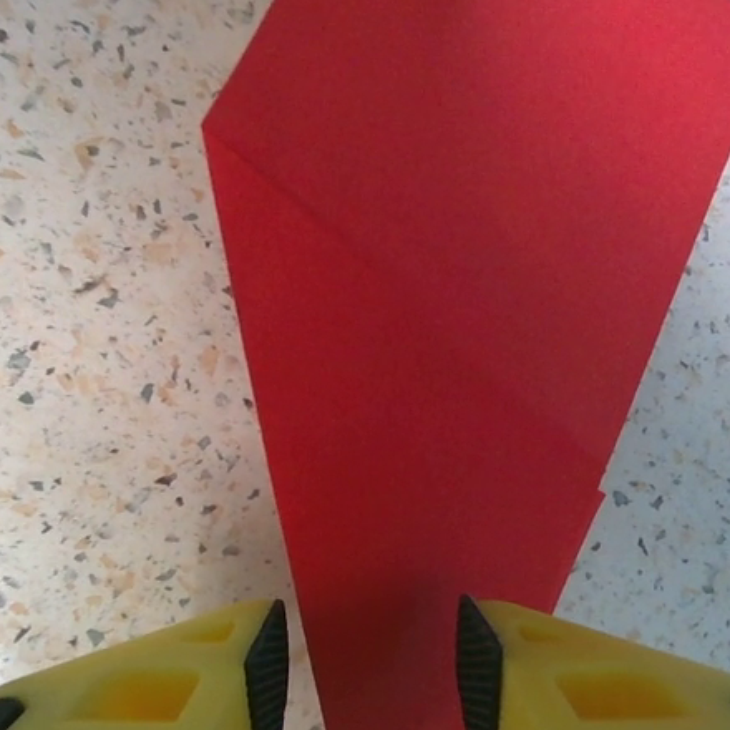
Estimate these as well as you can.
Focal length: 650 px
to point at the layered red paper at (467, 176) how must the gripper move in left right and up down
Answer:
The move is 19 mm to the right and 54 mm up.
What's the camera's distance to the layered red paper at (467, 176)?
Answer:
About 128 mm from the camera.
